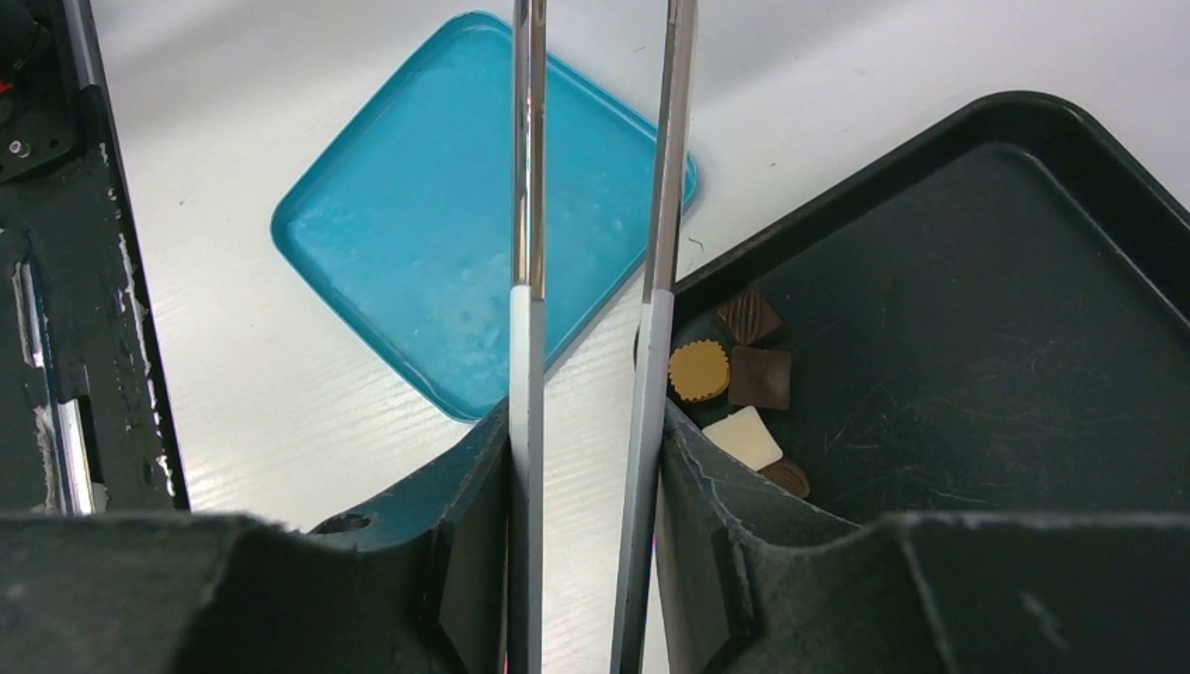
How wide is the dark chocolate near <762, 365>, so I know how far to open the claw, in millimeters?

Close to 26 millimeters.

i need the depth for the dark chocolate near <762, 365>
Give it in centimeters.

27.8 centimeters or so.

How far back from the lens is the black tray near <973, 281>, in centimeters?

That's 28.8 centimeters.

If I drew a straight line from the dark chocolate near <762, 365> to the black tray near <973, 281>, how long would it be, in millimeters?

The distance is about 112 millimeters.

